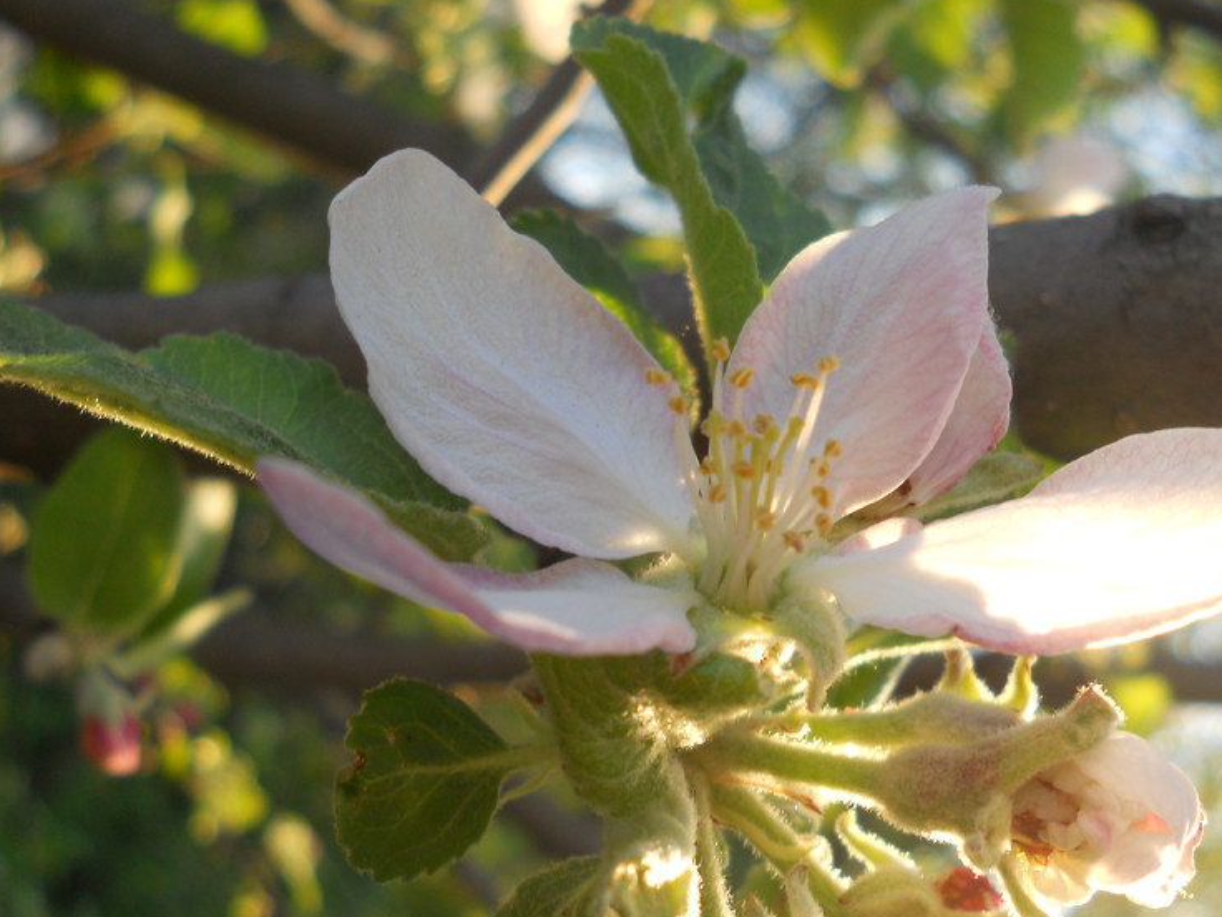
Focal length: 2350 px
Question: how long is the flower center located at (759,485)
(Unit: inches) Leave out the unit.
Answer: 0.4

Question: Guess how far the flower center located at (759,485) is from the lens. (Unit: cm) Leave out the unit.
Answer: 10.3

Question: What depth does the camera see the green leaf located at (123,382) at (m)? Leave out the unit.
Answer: 0.091

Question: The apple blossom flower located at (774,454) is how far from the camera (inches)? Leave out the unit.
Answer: 4.1

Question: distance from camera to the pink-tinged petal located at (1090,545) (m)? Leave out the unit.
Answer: 0.092

